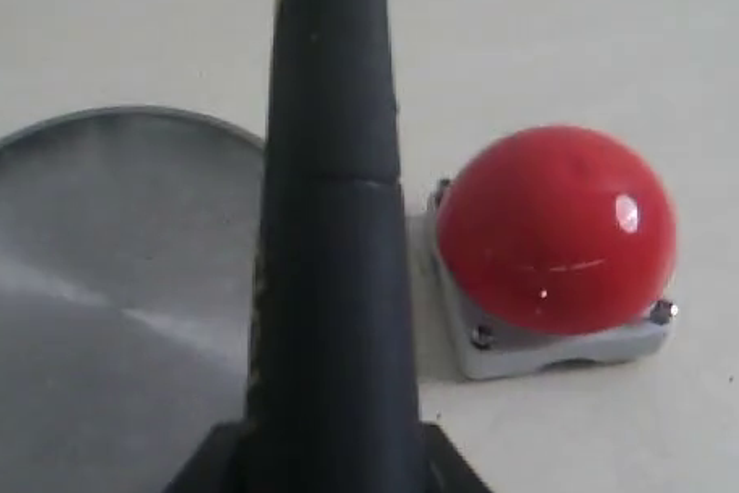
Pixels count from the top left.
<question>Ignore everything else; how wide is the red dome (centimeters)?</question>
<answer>about 9.1cm</answer>
